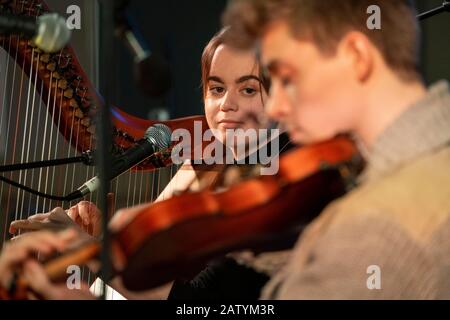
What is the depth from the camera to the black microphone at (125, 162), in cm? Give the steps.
Edges: (78, 198), (164, 124)
Real span across the view ≈ 19.9 cm
Span in pixels = √((164 − 78)² + (198 − 124)²) = 113 px
Focal length ≈ 1500 px
Depth = focal length × real span / span in pixels = 1500 × 19.9 / 113 = 264.2 cm
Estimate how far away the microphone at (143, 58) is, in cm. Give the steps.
Edges: (115, 1), (162, 96)
Real span across the view ≈ 14.6 cm
Span in pixels = √((162 − 115)² + (96 − 1)²) = 106 px
Depth = focal length × real span / span in pixels = 1500 × 14.6 / 106 = 206.6 cm
